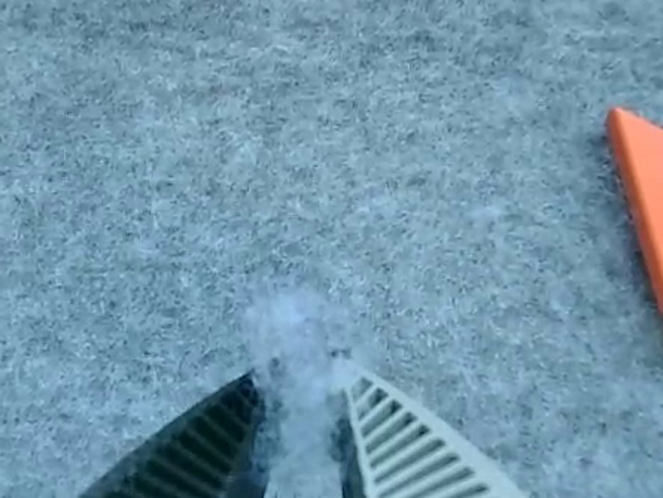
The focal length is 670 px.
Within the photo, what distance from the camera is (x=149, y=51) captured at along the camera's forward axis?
19.3 centimetres

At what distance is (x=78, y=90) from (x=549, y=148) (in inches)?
5.12

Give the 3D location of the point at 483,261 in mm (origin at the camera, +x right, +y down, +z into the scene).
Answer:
(37, 3, 163)

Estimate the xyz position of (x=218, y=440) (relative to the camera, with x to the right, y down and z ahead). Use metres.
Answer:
(-0.018, 0.031, 0.108)

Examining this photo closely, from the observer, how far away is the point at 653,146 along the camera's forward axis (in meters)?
0.15

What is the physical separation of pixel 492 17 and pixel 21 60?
0.440 feet

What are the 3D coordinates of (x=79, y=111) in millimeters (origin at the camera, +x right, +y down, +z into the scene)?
(-72, -39, 192)

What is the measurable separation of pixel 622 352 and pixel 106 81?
153 millimetres

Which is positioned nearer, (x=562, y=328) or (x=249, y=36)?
(x=562, y=328)

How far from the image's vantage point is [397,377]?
0.525 feet

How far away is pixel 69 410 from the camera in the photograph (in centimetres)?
17.3

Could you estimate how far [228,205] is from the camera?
17.8cm

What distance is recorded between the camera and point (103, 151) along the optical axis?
7.42 inches

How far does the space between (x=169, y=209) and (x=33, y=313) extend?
4.7 cm

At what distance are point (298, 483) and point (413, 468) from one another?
6.9 centimetres

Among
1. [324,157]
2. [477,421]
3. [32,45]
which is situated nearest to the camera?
[477,421]

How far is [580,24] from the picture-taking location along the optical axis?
0.17m

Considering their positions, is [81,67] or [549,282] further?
[81,67]

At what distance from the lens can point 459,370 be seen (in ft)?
0.52

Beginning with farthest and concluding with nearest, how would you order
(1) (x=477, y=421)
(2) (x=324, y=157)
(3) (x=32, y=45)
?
(3) (x=32, y=45) > (2) (x=324, y=157) > (1) (x=477, y=421)

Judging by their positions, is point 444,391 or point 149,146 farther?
point 149,146

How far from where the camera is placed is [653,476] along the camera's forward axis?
0.15 metres
